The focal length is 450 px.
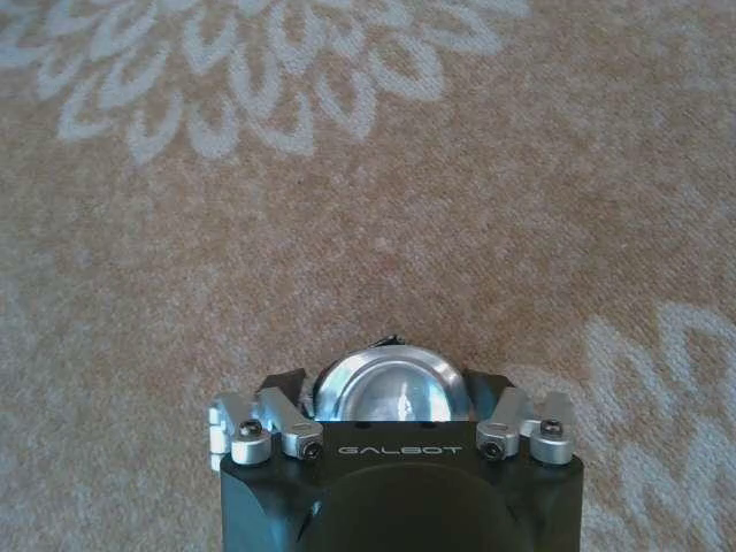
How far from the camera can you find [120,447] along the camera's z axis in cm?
23.8

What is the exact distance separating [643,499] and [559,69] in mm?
241

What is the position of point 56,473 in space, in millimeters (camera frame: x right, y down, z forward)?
(-163, 103, 238)

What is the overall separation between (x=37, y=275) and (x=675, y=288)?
36.3 cm

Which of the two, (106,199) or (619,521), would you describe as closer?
(619,521)

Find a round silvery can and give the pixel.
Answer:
[391,393]

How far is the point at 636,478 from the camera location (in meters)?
0.21

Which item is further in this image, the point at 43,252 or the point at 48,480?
the point at 43,252

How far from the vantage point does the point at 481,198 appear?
0.840 feet

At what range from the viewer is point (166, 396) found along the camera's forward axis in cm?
24.3

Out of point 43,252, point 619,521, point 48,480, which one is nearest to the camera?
point 619,521

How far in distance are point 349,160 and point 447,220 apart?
7.1 centimetres

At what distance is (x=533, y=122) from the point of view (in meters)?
0.27

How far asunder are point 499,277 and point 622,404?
0.279ft

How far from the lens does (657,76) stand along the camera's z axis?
266 mm

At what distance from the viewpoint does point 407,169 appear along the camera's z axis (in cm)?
26.6

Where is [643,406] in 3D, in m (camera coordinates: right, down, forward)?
(0.136, 0.062, 0.216)

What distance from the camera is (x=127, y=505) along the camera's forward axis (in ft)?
0.75
